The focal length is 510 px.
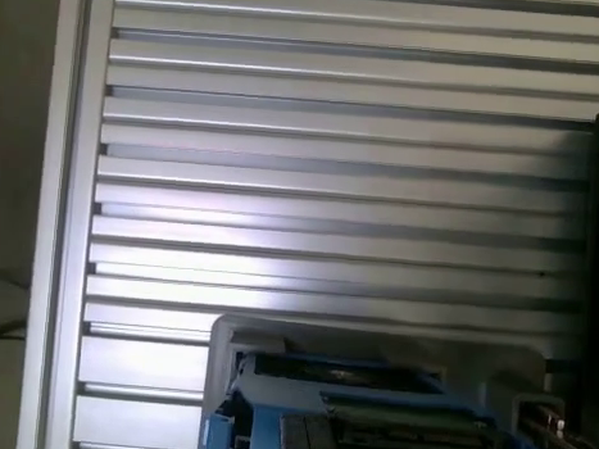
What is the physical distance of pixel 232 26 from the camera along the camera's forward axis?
1.113ft

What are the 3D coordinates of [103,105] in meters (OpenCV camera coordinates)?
(-0.132, -0.080, 0.333)

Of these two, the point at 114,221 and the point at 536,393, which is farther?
the point at 114,221

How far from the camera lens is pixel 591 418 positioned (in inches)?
12.56

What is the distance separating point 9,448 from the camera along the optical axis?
1107mm

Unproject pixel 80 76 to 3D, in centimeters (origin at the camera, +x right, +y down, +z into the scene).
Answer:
(-15.1, -10.2, 33.9)

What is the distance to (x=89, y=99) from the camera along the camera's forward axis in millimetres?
331

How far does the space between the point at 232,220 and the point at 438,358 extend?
15.9 cm

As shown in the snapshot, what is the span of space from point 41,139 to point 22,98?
0.366 feet

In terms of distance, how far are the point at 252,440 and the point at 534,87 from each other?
0.982 ft

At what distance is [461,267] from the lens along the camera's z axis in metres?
0.335

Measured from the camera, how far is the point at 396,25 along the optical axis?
34.3 centimetres

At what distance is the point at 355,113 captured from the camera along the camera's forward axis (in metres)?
0.338

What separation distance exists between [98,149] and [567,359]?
338 mm

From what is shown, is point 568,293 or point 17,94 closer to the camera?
point 568,293

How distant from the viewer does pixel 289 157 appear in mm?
335
